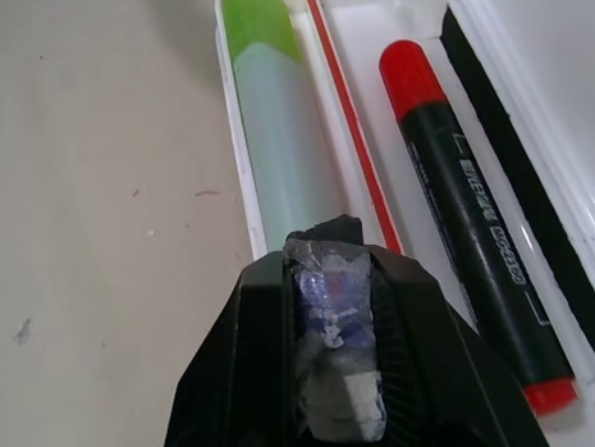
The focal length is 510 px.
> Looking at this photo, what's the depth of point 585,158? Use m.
0.157m
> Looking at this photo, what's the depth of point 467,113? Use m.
0.187m
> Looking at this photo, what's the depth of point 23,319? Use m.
0.154m
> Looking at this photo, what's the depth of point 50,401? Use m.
0.143m
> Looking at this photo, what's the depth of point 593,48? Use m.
0.147m
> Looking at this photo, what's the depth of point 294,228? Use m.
0.148m
